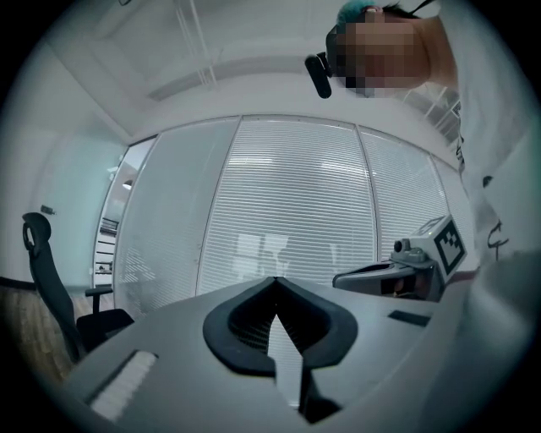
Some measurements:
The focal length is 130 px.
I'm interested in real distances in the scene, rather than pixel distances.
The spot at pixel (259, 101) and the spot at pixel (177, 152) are 0.950 metres apart.
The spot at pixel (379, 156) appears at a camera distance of 0.829 metres.
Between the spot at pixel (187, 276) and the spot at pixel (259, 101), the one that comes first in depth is the spot at pixel (187, 276).
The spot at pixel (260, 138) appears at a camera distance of 0.965 metres.
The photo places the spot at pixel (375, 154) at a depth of 0.837 metres.
